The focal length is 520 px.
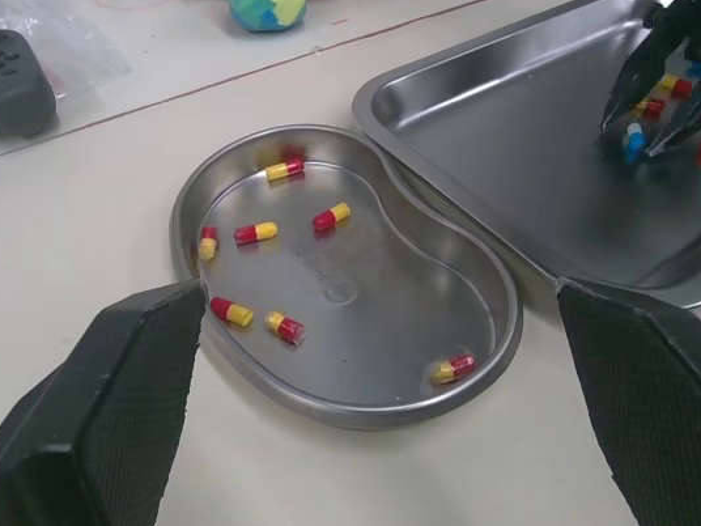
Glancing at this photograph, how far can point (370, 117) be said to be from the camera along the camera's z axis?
281mm

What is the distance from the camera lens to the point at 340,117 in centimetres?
31.8

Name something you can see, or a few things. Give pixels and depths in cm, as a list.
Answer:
- red-yellow capsules (255, 234): 24.9 cm

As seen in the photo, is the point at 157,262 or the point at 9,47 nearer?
the point at 157,262

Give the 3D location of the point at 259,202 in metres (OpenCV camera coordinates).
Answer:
(-0.048, -0.032, 0.271)

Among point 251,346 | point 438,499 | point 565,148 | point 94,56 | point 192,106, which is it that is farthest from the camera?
point 94,56

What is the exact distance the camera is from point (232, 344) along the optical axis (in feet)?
0.613

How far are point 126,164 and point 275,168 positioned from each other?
8.9 centimetres

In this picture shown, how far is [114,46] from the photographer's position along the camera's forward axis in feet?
1.305

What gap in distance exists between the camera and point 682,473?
0.067m

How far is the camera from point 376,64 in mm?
362

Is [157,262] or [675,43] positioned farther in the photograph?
[675,43]

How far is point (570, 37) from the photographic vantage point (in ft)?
1.222

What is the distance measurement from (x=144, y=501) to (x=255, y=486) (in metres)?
0.103

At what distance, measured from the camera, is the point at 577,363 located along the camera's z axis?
0.309 feet

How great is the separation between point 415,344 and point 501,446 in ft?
0.164

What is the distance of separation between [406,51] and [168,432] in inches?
13.88

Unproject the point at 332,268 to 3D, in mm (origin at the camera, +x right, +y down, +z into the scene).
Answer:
(-8, 3, 239)
